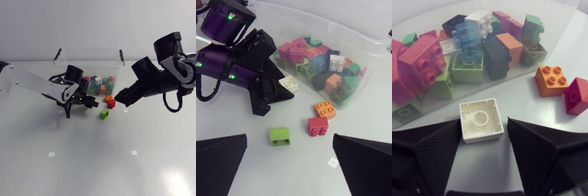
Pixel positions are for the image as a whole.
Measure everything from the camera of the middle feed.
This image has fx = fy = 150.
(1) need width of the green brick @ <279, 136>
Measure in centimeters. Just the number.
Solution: 3
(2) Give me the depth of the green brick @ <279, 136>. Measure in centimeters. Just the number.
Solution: 23
